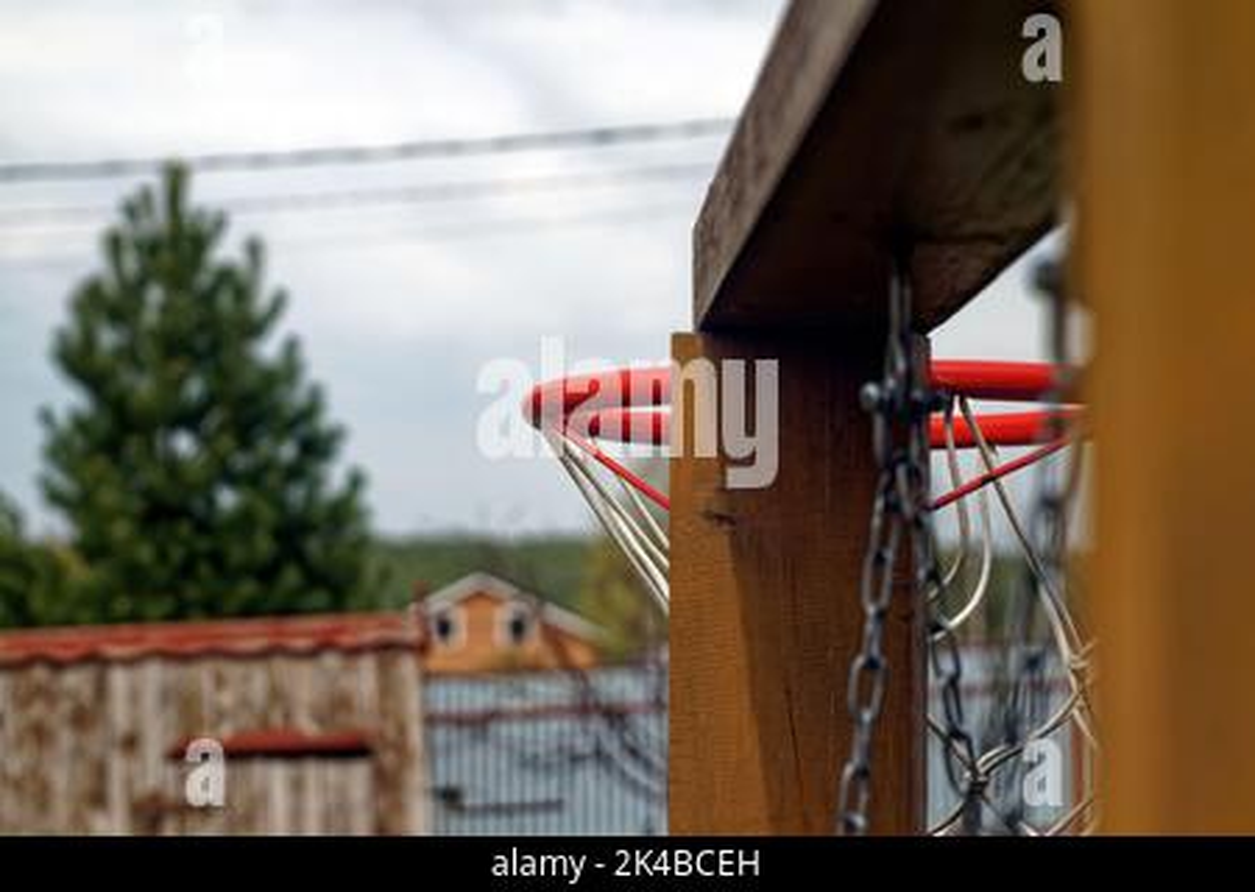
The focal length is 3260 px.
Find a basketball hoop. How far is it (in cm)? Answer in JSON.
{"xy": [648, 422], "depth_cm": 273.6}
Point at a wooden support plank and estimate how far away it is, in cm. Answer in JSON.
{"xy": [782, 611], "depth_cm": 201.5}
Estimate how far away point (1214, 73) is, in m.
1.324
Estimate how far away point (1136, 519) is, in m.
1.350
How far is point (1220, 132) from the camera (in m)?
1.327
